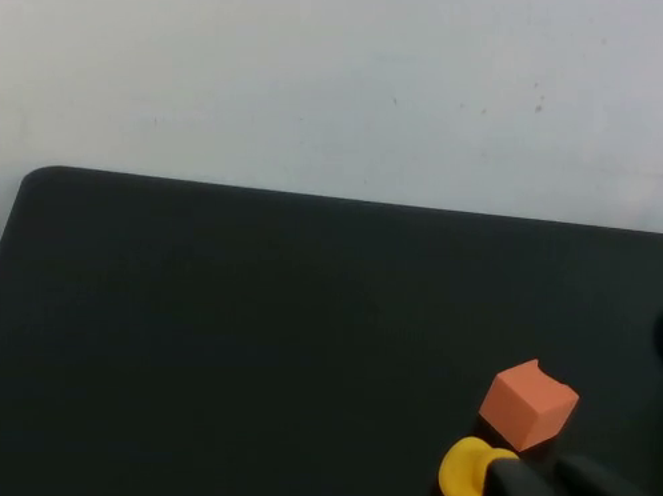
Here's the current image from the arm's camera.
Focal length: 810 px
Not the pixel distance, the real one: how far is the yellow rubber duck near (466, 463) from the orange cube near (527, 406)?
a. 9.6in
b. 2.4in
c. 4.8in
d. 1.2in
b
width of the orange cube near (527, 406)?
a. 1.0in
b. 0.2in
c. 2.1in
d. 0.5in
c
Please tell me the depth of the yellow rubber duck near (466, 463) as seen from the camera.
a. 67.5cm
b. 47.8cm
b
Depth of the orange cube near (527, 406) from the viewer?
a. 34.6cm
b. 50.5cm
b
